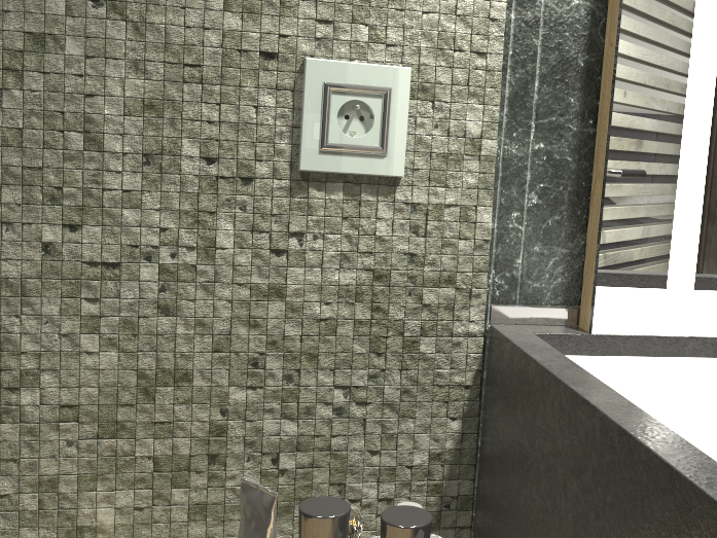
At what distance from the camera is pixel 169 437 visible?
1.08 m

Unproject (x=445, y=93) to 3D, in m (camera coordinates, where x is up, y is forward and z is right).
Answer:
(0.21, 1.06, 0.10)

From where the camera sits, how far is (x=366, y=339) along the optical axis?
1093 mm

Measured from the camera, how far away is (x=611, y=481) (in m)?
0.74

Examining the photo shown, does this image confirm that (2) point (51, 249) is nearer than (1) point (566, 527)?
No

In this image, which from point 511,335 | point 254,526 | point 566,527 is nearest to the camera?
point 566,527

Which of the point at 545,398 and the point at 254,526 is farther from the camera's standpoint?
the point at 254,526

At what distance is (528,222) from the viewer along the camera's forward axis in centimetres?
110

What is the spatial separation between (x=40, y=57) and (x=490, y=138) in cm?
51

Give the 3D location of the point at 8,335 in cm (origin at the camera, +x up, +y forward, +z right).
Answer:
(-7, 103, -38)

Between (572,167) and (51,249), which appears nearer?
(51,249)

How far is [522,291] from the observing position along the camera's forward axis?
3.66ft

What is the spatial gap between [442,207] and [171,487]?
46 centimetres

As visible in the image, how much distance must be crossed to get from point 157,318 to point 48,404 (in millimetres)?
152

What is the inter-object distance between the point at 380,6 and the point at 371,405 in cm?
48

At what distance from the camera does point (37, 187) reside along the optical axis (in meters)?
1.02

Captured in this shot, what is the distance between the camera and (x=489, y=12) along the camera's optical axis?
105 centimetres

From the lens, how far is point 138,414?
1.07 metres

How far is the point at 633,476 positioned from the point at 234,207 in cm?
55

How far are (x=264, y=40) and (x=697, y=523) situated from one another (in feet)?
2.26

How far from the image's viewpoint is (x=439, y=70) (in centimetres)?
105

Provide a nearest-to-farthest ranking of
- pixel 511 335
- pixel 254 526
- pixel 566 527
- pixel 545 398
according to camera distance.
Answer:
pixel 566 527
pixel 545 398
pixel 254 526
pixel 511 335

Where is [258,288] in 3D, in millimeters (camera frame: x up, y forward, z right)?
(-22, 1066, -115)
